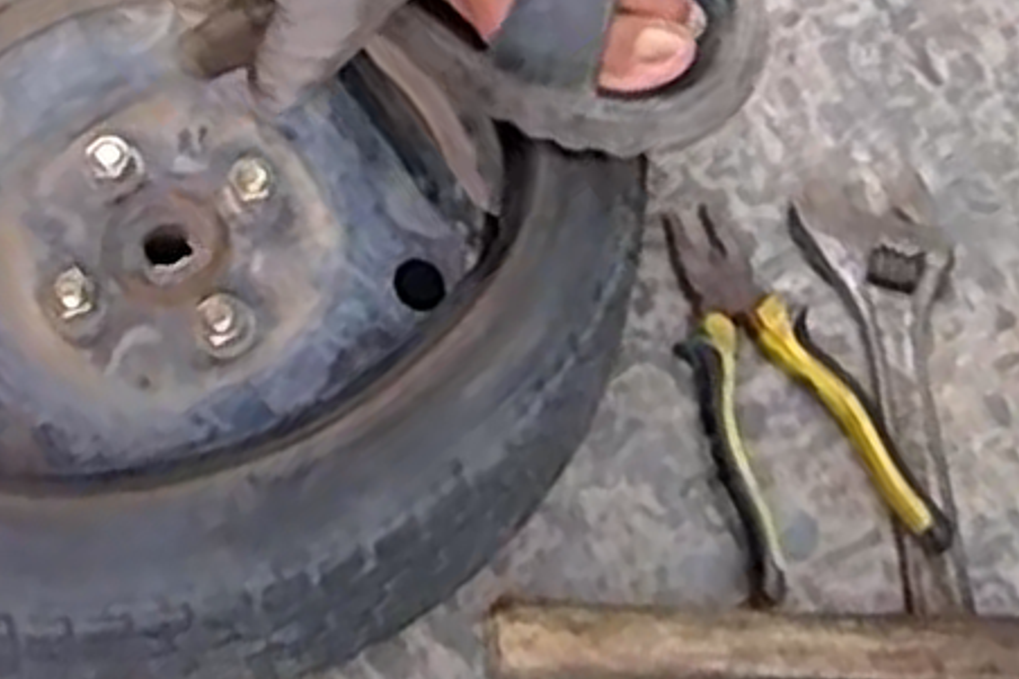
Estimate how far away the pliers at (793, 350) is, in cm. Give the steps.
Edges: (672, 208), (784, 601)
Actual size parallel to the image plane ≈ 18.8 cm
Size in the image = sqrt((784 - 672)^2 + (601 - 208)^2) = 409 px
Focal length ≈ 1590 px
Distance = focal length * actual size / size in the image = 1590 * 18.8 / 409 = 73.1 cm
